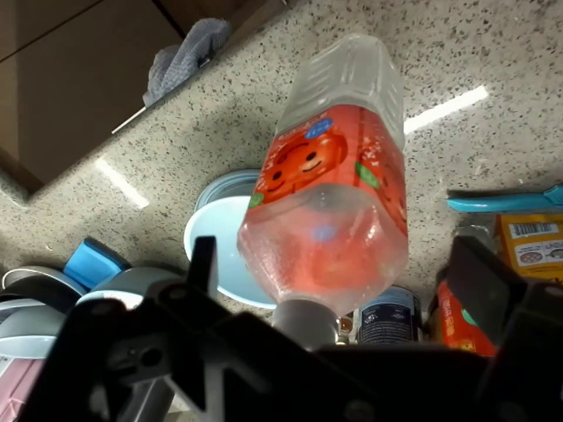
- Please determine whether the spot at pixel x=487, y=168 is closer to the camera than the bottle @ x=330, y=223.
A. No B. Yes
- A
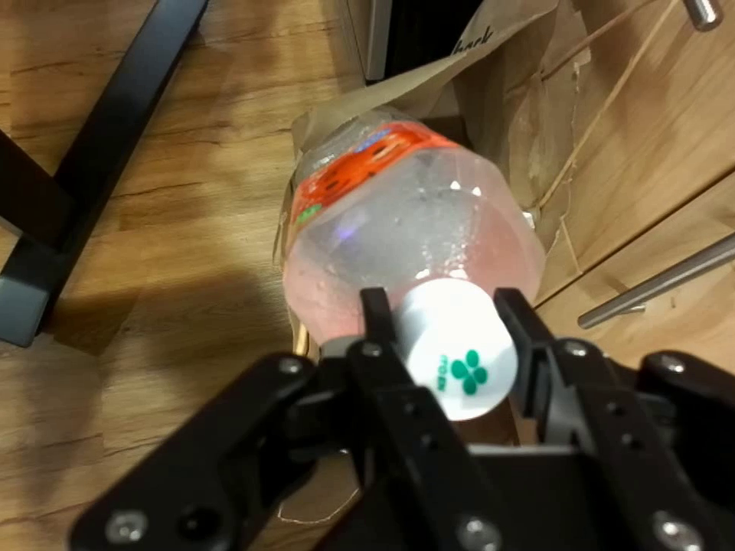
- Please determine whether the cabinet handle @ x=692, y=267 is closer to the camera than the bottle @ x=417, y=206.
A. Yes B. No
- B
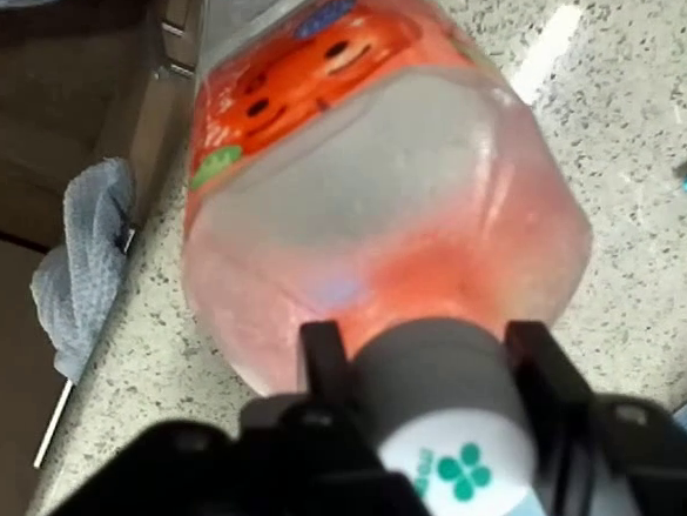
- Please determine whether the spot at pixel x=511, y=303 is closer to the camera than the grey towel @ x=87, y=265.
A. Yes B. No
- A
